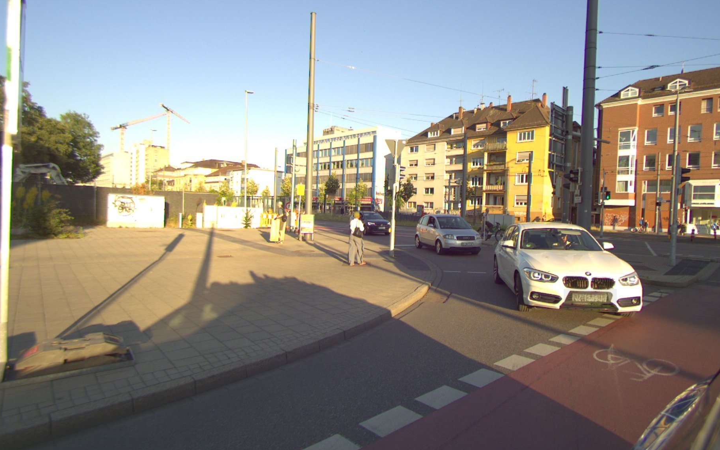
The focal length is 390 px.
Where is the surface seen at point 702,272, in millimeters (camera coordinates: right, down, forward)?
(9617, 1266, 11095)

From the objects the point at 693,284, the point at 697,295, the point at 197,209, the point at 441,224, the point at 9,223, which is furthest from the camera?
the point at 197,209

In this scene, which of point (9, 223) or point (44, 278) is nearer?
point (44, 278)

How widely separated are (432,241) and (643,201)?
49.7 metres

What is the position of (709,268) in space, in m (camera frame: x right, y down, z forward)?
(10.50, 1.25, 11.86)

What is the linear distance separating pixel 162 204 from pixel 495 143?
55.0m

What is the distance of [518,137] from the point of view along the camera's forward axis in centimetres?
6191

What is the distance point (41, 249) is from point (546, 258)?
47.2 ft

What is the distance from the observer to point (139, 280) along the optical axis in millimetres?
7954

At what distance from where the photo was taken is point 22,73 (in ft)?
10.6

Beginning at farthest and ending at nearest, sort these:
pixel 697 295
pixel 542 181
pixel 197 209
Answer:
1. pixel 542 181
2. pixel 197 209
3. pixel 697 295

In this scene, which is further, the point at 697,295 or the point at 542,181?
the point at 542,181

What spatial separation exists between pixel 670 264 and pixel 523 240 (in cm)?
751

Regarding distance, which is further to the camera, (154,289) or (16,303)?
(154,289)

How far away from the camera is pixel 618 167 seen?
173 feet

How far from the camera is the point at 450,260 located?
13104 mm

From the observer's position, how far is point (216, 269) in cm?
976

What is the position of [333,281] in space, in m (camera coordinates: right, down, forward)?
(-0.57, 1.15, 8.43)

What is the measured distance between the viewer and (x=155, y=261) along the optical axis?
35.8 feet

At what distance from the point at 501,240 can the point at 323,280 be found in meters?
4.16

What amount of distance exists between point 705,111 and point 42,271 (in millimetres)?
63549

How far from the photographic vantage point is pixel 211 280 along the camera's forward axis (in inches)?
321

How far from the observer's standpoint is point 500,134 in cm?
6720
